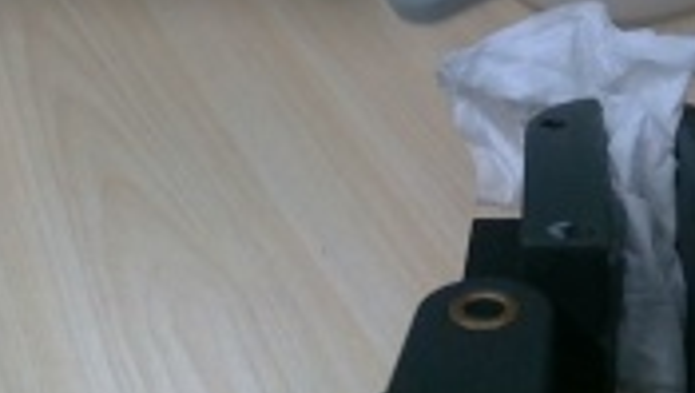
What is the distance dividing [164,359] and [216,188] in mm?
51

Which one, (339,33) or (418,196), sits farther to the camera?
(339,33)

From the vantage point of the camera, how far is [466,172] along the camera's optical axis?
24.7 cm

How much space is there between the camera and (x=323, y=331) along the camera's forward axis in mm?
235

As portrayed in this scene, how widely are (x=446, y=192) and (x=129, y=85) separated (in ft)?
0.391

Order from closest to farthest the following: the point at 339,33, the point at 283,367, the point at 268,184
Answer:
the point at 283,367 → the point at 268,184 → the point at 339,33

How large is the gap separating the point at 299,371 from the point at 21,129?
0.442 feet

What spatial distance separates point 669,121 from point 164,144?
0.206 m

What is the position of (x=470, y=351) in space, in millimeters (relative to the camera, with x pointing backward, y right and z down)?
(-65, 9, 11)

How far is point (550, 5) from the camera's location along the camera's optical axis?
0.257 m

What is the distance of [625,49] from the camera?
0.360 feet

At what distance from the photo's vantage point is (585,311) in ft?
0.243

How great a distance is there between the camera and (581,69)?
4.44 inches

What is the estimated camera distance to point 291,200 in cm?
25.9

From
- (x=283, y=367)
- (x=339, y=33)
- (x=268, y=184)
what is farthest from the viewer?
(x=339, y=33)

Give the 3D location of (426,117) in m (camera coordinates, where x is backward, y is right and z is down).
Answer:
(-0.261, 0.024, -0.024)

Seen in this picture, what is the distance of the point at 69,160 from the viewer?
29.2cm

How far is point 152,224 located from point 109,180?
2.5 cm

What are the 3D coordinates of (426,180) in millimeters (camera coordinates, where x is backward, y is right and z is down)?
(-249, 23, -5)

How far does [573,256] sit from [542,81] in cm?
4.6

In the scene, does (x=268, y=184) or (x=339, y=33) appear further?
(x=339, y=33)

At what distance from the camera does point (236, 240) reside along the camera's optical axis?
0.846 ft
